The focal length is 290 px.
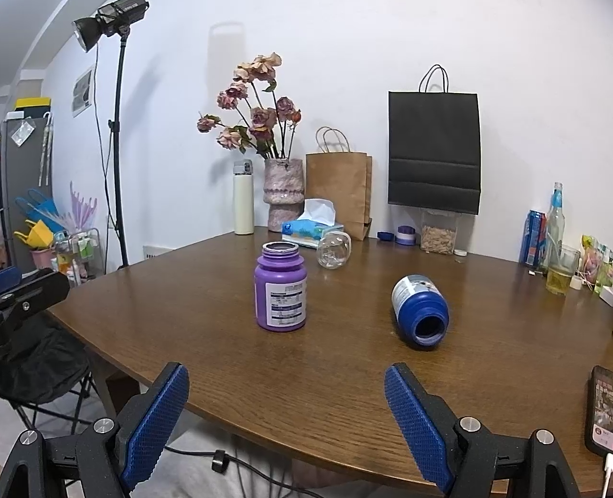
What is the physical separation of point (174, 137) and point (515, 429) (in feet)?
4.740

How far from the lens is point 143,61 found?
1.171m

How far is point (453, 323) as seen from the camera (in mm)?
367

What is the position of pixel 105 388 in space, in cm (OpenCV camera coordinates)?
(-40.7, 27.1, 44.1)

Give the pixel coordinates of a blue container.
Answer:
[418,309]

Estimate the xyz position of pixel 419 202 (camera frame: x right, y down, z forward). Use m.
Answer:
(0.297, -0.127, 0.731)

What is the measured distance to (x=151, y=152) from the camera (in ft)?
4.132

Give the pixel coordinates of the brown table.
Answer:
(339, 366)

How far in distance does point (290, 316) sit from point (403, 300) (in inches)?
5.29

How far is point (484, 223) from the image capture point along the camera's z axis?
77.6cm

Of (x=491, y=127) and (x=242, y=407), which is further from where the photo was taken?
(x=491, y=127)

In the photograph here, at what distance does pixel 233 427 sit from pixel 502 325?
15.35 inches

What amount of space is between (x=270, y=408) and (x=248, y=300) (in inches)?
8.97

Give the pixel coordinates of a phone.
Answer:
(612,414)

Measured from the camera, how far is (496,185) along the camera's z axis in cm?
73.3

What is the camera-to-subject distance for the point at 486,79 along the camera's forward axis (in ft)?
2.165

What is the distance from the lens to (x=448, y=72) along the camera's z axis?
706 mm

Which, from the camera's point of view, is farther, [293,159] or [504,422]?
[293,159]

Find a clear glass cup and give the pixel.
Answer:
(333, 248)

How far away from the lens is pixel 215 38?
98.5cm

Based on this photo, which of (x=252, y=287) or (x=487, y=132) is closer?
(x=252, y=287)

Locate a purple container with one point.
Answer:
[281,292]
